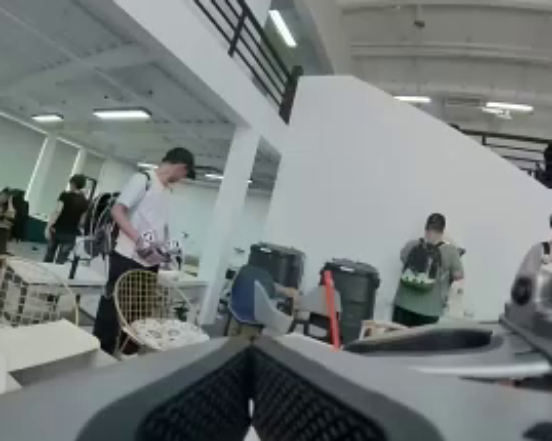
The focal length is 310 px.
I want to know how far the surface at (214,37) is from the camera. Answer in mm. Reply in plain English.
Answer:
The range from the camera to the surface at (214,37) is 2752 millimeters.
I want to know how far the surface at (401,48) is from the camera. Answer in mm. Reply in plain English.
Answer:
The range from the camera to the surface at (401,48) is 6264 millimeters.
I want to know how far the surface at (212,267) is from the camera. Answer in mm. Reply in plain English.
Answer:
The range from the camera to the surface at (212,267) is 3429 millimeters.
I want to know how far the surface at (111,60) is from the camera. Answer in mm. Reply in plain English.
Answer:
The range from the camera to the surface at (111,60) is 2587 millimeters.
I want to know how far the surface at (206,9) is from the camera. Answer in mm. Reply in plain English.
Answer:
The range from the camera to the surface at (206,9) is 2592 millimeters.
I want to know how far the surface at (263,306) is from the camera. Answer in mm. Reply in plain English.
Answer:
The range from the camera to the surface at (263,306) is 2189 millimeters.
